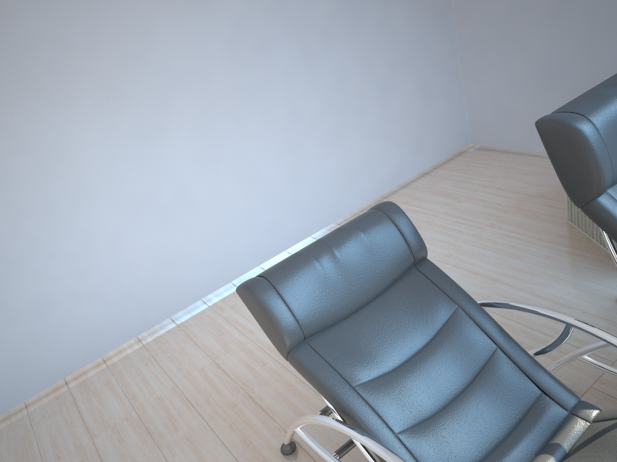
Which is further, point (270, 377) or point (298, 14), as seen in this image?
point (298, 14)

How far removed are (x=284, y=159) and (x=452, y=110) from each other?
180cm

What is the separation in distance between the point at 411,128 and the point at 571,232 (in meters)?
1.65

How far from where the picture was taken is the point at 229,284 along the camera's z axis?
385cm

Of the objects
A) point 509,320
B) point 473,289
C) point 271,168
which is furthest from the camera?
point 271,168

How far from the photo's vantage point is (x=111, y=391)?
3.14m

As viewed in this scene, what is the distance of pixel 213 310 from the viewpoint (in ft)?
12.0

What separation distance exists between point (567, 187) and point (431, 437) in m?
0.94

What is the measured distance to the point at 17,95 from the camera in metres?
2.83

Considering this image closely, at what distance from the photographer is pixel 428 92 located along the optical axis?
4541 millimetres

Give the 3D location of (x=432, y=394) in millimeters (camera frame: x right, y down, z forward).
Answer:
(423, 559, 1827)

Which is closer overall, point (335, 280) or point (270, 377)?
point (335, 280)

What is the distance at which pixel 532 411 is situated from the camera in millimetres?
1806

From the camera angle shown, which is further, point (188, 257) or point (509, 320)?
point (188, 257)

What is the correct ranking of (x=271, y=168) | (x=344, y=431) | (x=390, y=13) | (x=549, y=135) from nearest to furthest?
1. (x=344, y=431)
2. (x=549, y=135)
3. (x=271, y=168)
4. (x=390, y=13)

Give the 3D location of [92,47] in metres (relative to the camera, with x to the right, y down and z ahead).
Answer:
(-1.21, -1.02, 2.99)

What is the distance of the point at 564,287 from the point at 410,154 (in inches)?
78.9

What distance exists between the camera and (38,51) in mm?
2841

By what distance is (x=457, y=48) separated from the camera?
461 cm

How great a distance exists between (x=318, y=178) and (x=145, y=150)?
4.42 feet

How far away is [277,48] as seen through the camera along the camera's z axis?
11.9 ft

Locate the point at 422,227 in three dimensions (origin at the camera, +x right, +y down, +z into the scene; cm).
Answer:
(83, -3, 392)

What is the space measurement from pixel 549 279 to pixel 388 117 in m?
1.93
